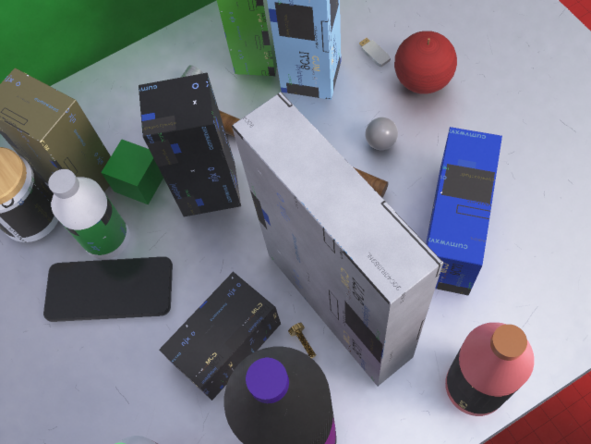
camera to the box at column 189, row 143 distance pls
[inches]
~30.0 inches.
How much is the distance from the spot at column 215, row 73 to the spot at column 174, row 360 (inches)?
~17.1 inches.
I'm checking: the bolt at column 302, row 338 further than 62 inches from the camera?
No.
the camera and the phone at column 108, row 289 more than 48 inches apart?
No.
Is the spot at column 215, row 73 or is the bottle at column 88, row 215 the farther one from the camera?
The spot at column 215, row 73.
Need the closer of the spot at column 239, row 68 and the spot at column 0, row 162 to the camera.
The spot at column 0, row 162.
